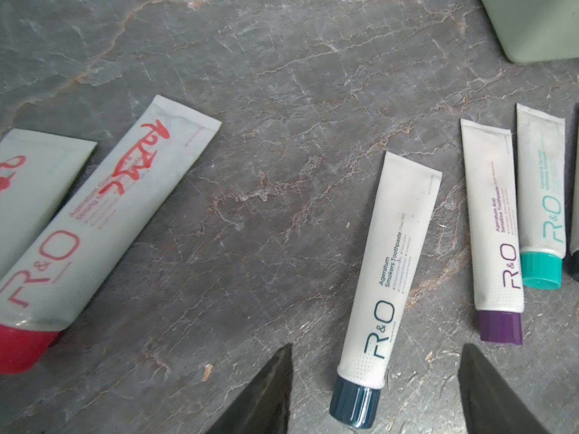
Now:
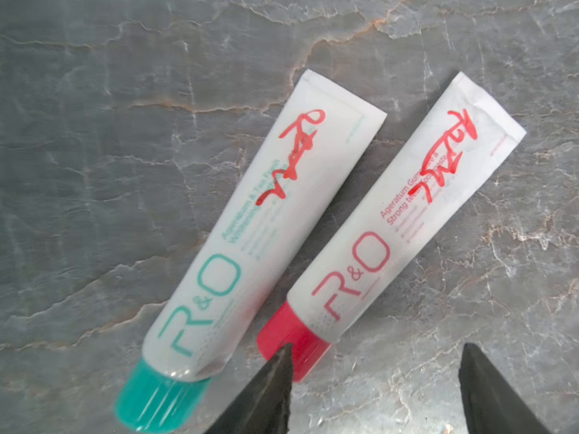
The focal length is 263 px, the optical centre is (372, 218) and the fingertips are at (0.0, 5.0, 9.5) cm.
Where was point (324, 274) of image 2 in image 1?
[10, 275]
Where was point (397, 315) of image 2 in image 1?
[141, 294]
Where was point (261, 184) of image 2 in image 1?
out of view
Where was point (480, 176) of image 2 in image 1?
[181, 164]
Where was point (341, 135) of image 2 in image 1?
[43, 169]
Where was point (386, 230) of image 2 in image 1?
[74, 225]
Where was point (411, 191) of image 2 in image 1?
[102, 190]
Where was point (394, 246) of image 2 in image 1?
[84, 235]
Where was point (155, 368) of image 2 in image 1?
out of view
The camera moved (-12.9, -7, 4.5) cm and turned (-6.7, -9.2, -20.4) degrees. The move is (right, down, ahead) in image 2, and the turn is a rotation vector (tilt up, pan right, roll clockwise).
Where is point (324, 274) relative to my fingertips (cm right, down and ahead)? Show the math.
Match in image 1: (10, 275)
Lens distortion: small
With the camera's turn undone = (10, 275) rotated by (6.7, 9.2, 20.4) degrees = (115, 136)
Shift in x = 115 - 324 = -209 px
Pixels from centre = 115 - 372 = -257 px
Depth = (focal length * move right - pixels from centre * move ahead) / shift = (263 * (-12.9) - (-257) * 4.5) / (-209) = (-3392.7 - (-1156.5)) / (-209) = -2236.2 / (-209) = 10.7 cm
Right of the camera ~ -2.0 cm
Down from the camera ~ 2.1 cm
Offset = (right, down, depth) - fingertips = (-2.0, 2.1, 10.7) - (0.0, 5.0, 9.5) = (-2.0, -2.9, 1.2) cm
If I closed now, would that point be between the fingertips? no
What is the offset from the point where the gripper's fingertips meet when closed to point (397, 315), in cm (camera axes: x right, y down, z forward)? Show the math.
Match in image 1: (141, 294)
Lens distortion: small
With the camera's turn undone = (141, 294) rotated by (6.7, 9.2, 20.4) degrees = (203, 188)
Shift in x = 203 - 397 = -194 px
Pixels from centre = 203 - 372 = -169 px
Depth = (focal length * move right - pixels from centre * move ahead) / shift = (263 * (-12.9) - (-169) * 4.5) / (-194) = (-3392.7 - (-760.5)) / (-194) = -2632.2 / (-194) = 13.6 cm
Right of the camera ~ 1.3 cm
Down from the camera ~ 4.7 cm
Offset = (right, down, depth) - fingertips = (1.3, 4.7, 13.6) - (0.0, 5.0, 9.5) = (1.3, -0.3, 4.1) cm
If I closed now, would that point be between the fingertips? no
